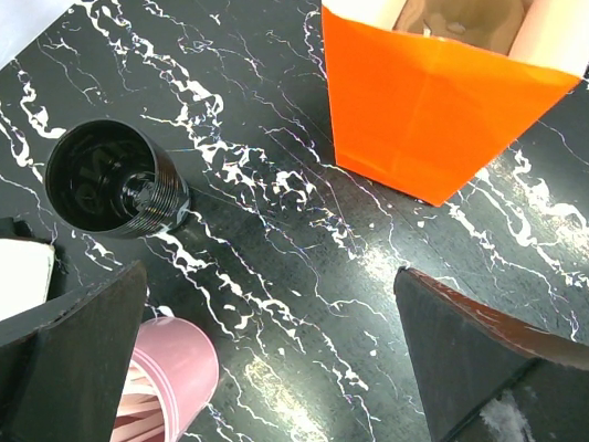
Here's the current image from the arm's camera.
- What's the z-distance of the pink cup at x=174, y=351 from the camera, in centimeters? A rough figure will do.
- 35 centimeters
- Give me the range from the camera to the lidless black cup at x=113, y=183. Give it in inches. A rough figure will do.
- 16 inches
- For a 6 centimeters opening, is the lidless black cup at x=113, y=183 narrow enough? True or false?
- False
